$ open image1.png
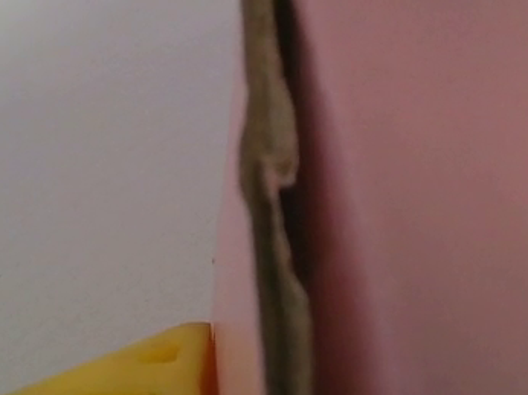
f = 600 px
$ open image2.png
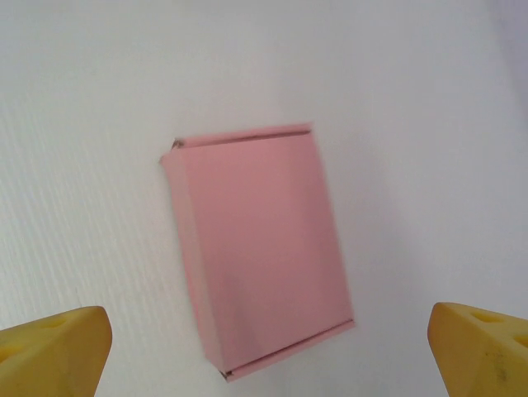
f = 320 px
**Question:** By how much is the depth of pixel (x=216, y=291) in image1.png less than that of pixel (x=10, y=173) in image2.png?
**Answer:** 6.7 centimeters

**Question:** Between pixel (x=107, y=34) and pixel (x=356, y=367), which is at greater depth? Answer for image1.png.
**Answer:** pixel (x=107, y=34)

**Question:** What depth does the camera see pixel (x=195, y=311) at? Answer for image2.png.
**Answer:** 22.4 centimeters

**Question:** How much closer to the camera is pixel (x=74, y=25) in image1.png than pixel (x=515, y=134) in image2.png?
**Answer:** 26.5 centimeters

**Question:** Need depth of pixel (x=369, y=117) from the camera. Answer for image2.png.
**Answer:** 31.9 centimeters

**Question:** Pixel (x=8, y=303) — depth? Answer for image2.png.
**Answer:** 18.6 centimeters

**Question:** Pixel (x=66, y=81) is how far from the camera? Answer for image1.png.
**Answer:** 14.7 centimeters

